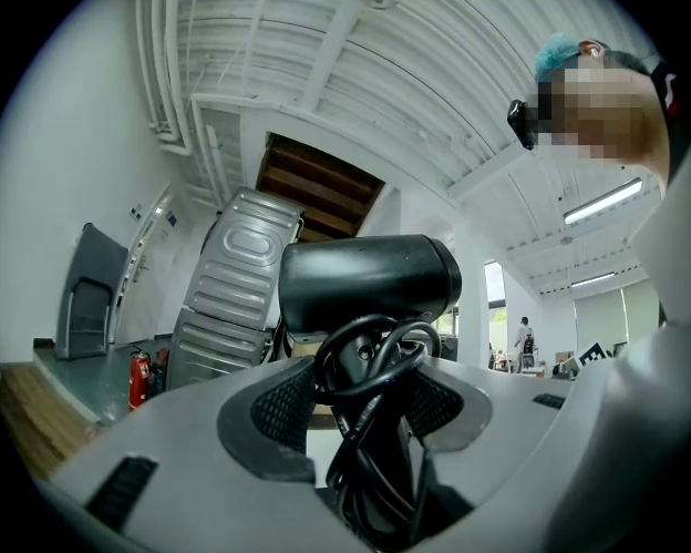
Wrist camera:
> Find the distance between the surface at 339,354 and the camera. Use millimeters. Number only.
102
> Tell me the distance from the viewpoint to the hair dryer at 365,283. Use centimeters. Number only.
10.6
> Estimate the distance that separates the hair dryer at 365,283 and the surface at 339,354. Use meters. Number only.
0.049
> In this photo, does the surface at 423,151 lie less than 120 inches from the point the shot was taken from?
Yes
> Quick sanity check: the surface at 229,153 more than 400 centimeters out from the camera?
No
